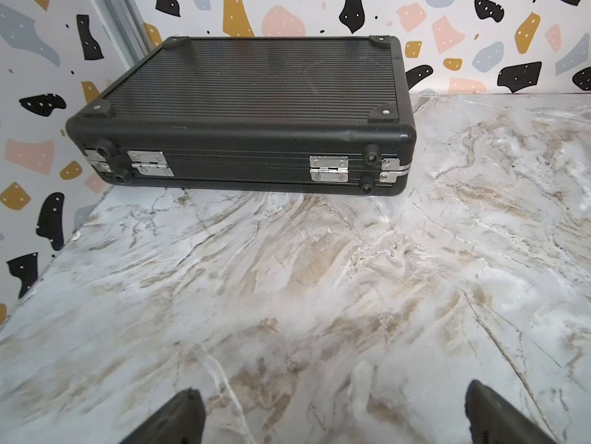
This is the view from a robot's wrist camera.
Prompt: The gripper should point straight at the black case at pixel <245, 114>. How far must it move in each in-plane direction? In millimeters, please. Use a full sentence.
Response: Aiming the tool tip at the black case at pixel <245, 114> without moving forward requires 75 millimeters to the left and 75 millimeters up.

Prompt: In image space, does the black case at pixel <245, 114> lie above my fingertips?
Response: Yes.

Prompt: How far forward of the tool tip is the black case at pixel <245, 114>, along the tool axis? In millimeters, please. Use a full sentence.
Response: The forward offset of the black case at pixel <245, 114> from the gripper's fingertips along the gripper's pointing direction is 190 millimeters.

